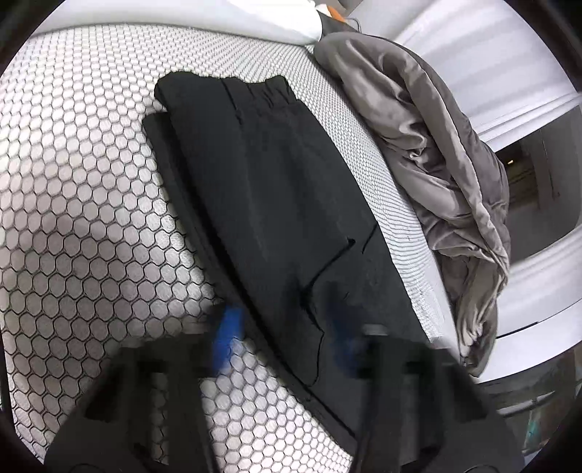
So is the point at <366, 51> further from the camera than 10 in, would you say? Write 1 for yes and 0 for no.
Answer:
1
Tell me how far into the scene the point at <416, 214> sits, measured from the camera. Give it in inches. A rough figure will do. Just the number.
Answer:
25
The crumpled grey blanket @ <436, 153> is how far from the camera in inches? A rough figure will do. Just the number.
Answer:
19
